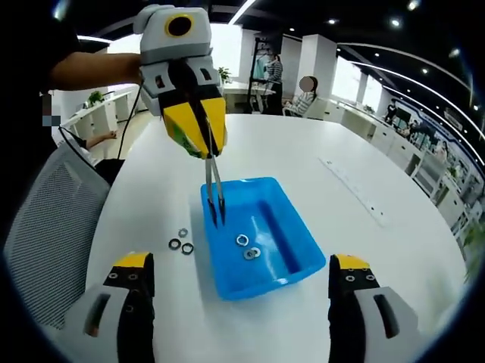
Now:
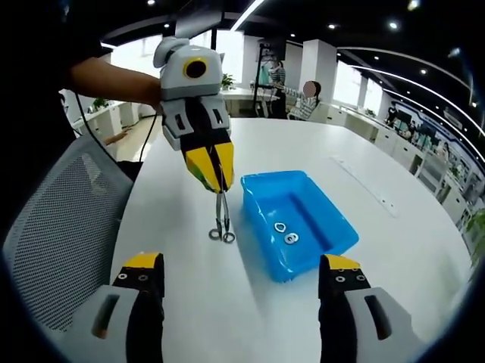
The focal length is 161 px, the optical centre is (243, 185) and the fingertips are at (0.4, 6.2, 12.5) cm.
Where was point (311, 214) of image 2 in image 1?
[280, 226]
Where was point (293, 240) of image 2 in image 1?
[253, 255]
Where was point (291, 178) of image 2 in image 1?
[261, 186]
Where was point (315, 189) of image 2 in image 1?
[284, 199]
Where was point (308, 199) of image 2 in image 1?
[278, 209]
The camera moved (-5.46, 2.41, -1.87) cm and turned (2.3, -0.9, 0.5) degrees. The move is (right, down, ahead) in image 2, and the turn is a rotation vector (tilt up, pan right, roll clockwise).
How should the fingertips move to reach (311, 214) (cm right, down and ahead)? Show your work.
In image 1: (280, 226)
Lens distortion: too large to triangulate
Depth ≈ 25.8 cm
Right of the camera ≈ 11.7 cm
Down from the camera ≈ 5.1 cm
From the fingertips = (right, down, depth) - fingertips = (11.7, 5.1, 25.8) - (0.4, 6.2, 12.5) = (11.3, -1.1, 13.3) cm
Between the fingers? no
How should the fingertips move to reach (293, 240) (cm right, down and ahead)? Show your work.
In image 1: (253, 255)
Lens distortion: too large to triangulate
Depth ≈ 21.7 cm
Right of the camera ≈ 7.3 cm
Down from the camera ≈ 8.1 cm
From the fingertips = (right, down, depth) - fingertips = (7.3, 8.1, 21.7) - (0.4, 6.2, 12.5) = (6.9, 1.9, 9.2) cm
Between the fingers? no
